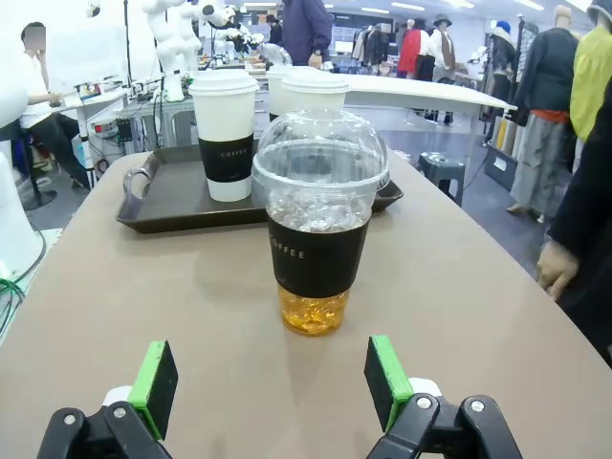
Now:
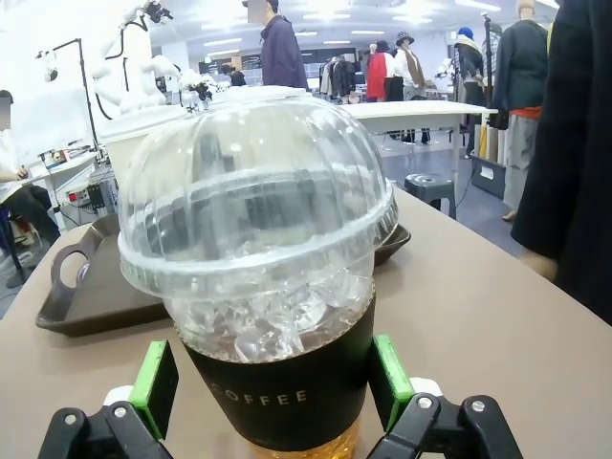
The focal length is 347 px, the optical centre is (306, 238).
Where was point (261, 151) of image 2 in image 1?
[331, 131]
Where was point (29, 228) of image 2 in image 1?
[48, 155]
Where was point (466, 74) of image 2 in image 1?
[497, 65]
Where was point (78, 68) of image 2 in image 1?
[122, 7]
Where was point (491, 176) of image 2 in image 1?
[503, 167]
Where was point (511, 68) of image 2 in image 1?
[538, 70]
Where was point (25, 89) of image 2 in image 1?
[66, 22]
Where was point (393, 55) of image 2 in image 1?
[429, 34]
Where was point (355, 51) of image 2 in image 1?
[392, 22]
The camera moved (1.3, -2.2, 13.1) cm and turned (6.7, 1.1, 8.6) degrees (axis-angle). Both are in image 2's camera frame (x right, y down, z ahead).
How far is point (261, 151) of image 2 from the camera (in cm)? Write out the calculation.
Same point in image 1: (331, 131)
Lens distortion: small
Corrected for the turn = (331, 131) rotated by (-6.7, -1.1, -8.6) degrees = (311, 172)
Shift in x = 311 − 261 = 50 px
Pixels from centre = 311 − 306 = 5 px
Depth = (focal length × move right − pixels from centre × move ahead) / shift = (347 × 1.3 − 5 × 13.1) / 50 = (451.1 − 65.5) / 50 = 385.6 / 50 = 7.7 cm
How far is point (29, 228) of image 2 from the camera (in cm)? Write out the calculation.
Same point in image 1: (48, 155)
Lens distortion: too large to triangulate
Depth by eye ≈ 281.1 cm
